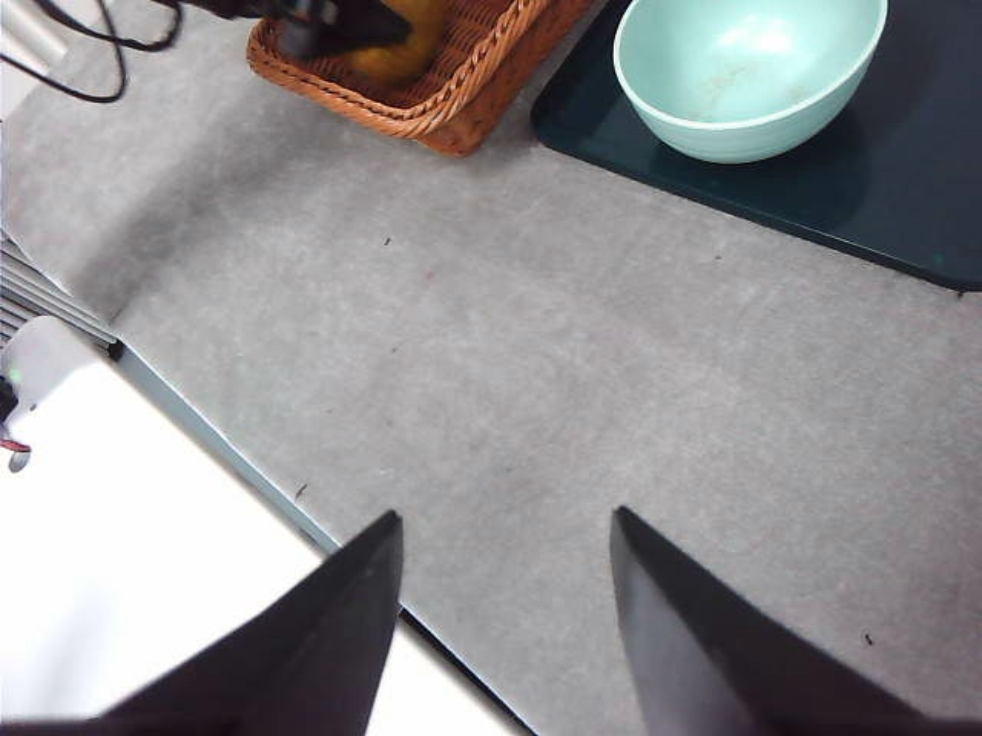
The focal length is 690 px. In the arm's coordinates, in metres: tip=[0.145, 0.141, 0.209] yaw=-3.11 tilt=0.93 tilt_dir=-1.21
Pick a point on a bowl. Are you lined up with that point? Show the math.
Bowl: pixel (746, 69)
Where the gripper would land if it went straight down: (685, 649)
Gap right in the image: about 0.067 m
Gap up in the image: about 0.283 m
Image right, in the arm's axes = (cos(yaw), sin(yaw)) = (cos(-3.11), sin(-3.11)) = (-1.000, -0.032)
Image up, in the arm's axes = (-sin(yaw), cos(yaw)) = (0.032, -1.000)
Move = gap right * image right + gap up * image up = 0.067 * (-1.000, -0.032) + 0.283 * (0.032, -1.000) = (-0.058, -0.285) m
Goal = tip + move = (0.145, 0.141) + (-0.058, -0.285) = (0.087, -0.144) m
Distance to move = sqrt((-0.058)^2 + (-0.285)^2) = 0.291 m
Lined up (within 0.02 m)? 0.291 >= 0.02, so no
